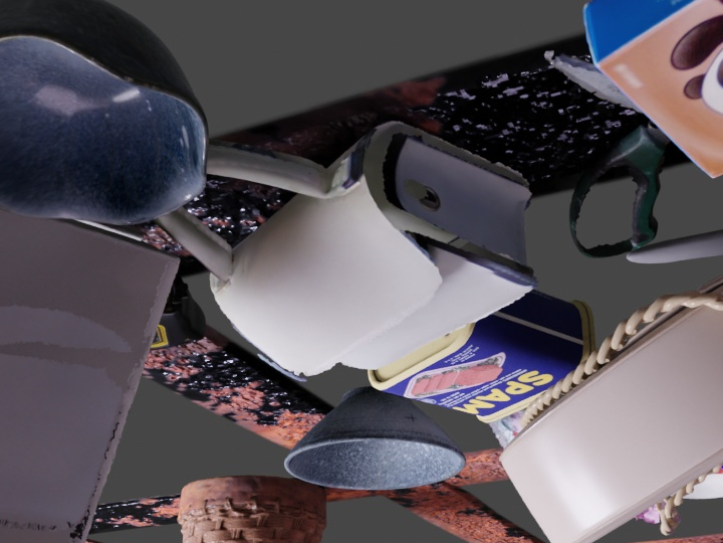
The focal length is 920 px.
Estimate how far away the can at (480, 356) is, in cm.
57.0
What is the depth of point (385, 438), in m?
0.682
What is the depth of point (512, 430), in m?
0.744
